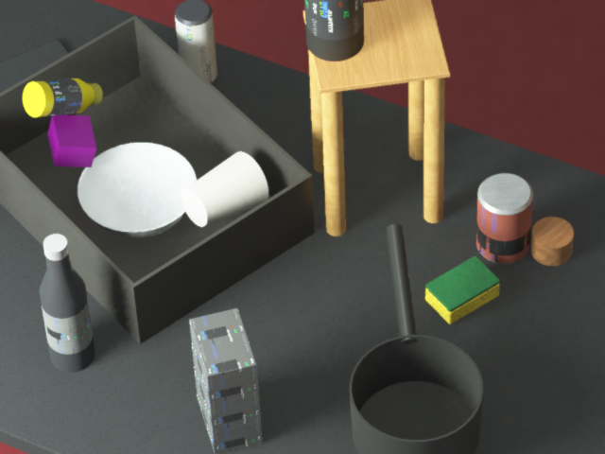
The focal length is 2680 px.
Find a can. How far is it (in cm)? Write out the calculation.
Pixel: (504, 218)
Edges: (503, 263), (506, 173)
Size in pixels = √((506 − 503)² + (263 − 173)²) = 90 px
True size ≈ 12.6 cm
Distance from the camera = focal length × true size / size in pixels = 2680 × 12.6 / 90 = 375.2 cm
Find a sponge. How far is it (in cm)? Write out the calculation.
Pixel: (462, 289)
Edges: (433, 307), (491, 272)
Size in pixels = √((491 − 433)² + (307 − 272)²) = 68 px
True size ≈ 9.1 cm
Distance from the camera = focal length × true size / size in pixels = 2680 × 9.1 / 68 = 358.6 cm
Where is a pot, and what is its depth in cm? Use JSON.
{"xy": [414, 384], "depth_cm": 351.2}
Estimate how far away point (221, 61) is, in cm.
391.1
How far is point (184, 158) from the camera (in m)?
3.711
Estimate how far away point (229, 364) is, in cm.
333.6
